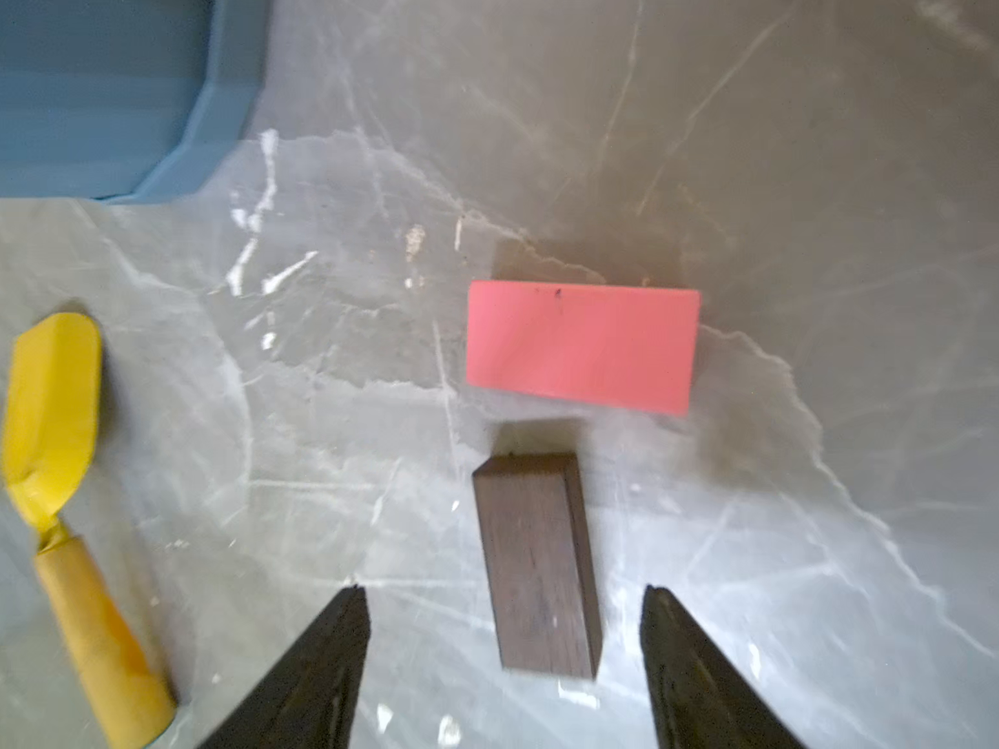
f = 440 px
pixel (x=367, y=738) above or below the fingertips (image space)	Below.
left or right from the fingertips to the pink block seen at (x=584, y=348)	Right.
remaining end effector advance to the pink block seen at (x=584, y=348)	4 cm.
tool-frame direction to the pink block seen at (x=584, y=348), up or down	Up.
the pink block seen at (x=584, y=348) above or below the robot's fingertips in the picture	Above.
